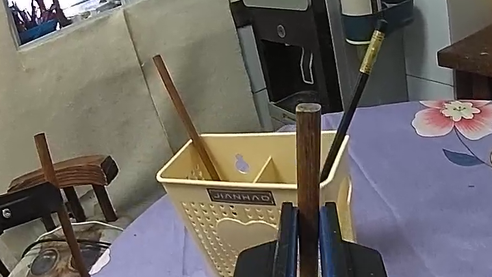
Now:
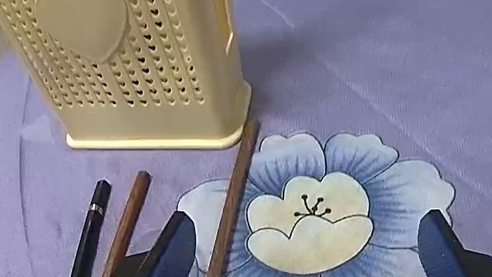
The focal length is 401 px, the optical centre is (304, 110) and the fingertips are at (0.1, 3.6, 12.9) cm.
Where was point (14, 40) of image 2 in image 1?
[195, 236]
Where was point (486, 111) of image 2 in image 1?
out of view
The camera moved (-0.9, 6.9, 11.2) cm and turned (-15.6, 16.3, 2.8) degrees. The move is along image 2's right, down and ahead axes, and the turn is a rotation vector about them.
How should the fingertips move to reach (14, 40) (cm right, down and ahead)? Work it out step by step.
In image 1: (195, 236)
Lens distortion: too large to triangulate
Depth ≈ 18.7 cm
Right of the camera ≈ -17.0 cm
Down from the camera ≈ -4.1 cm
From the fingertips = (right, down, depth) - fingertips = (-17.0, -4.1, 18.7) - (0.1, 3.6, 12.9) = (-17.1, -7.7, 5.8) cm
If I closed now, would that point be between the fingertips? no
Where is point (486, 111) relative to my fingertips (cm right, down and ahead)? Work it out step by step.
In image 1: out of view, so can't triangulate
Depth ≈ 24.1 cm
Right of the camera ≈ 11.8 cm
Down from the camera ≈ 0.0 cm
From the fingertips = (right, down, depth) - fingertips = (11.8, 0.0, 24.1) - (0.1, 3.6, 12.9) = (11.7, -3.6, 11.2) cm
If I closed now, would that point be between the fingertips? no
